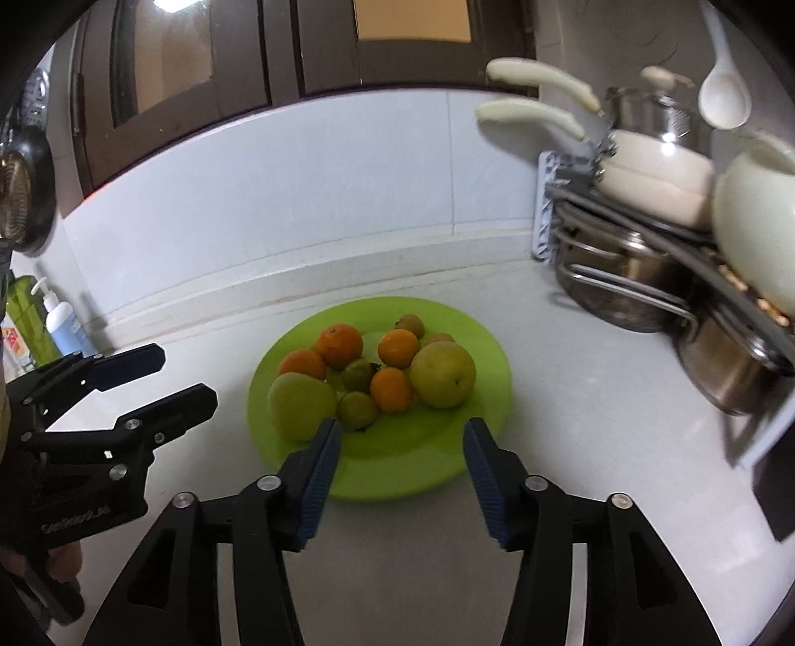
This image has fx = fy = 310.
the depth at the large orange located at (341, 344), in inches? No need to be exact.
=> 10 in
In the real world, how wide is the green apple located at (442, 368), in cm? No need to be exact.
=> 5 cm
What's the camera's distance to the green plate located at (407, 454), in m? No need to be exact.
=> 0.19 m
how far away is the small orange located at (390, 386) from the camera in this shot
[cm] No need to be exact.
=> 22 cm
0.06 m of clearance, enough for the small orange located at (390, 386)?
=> yes
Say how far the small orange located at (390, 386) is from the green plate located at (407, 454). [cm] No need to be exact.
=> 5 cm
